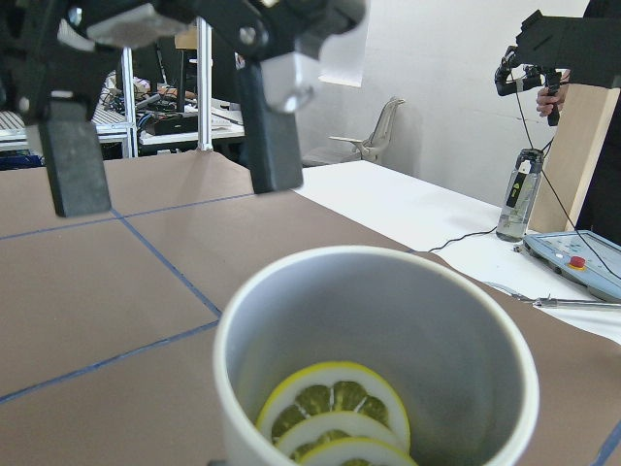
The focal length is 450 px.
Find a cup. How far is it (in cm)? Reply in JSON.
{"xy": [391, 311], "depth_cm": 14.9}
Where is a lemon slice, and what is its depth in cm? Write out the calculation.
Position in the image: (333, 385)
Edges: (267, 400), (404, 407)
Span in pixels = sqrt((404 - 267)**2 + (407 - 400)**2) = 137 px
Physical span ~ 4.2 cm
Distance = focal length * physical span / span in pixels = 450 * 4.2 / 137 = 13.8 cm
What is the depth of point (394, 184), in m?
1.565
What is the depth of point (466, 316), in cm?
13.0
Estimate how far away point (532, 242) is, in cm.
110.8
